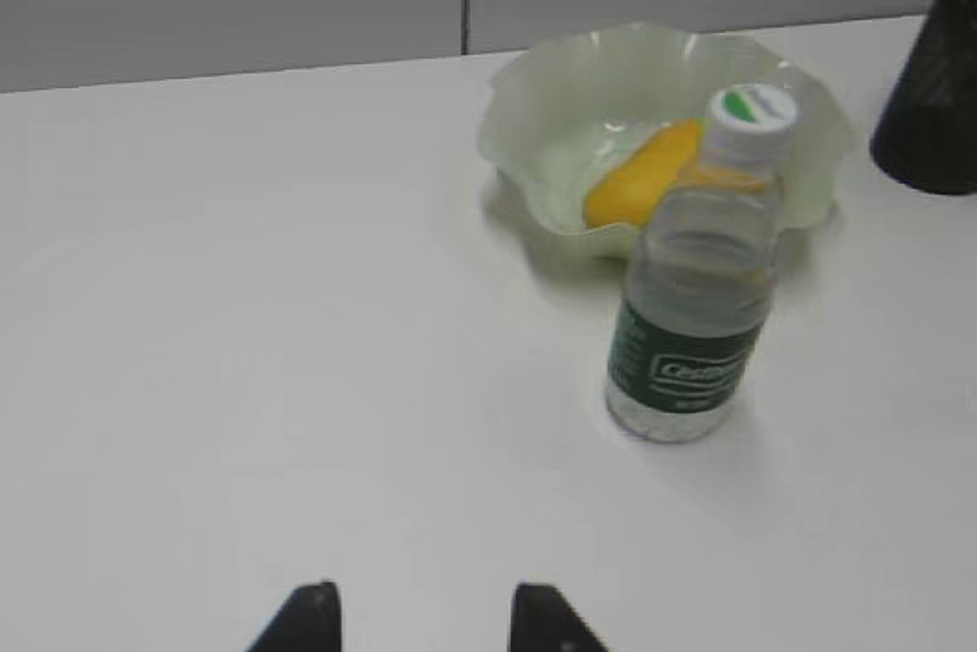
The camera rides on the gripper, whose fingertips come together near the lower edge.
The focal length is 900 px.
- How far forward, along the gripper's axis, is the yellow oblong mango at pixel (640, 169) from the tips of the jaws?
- 418 millimetres
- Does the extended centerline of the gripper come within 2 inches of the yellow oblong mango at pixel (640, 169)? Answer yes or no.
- No
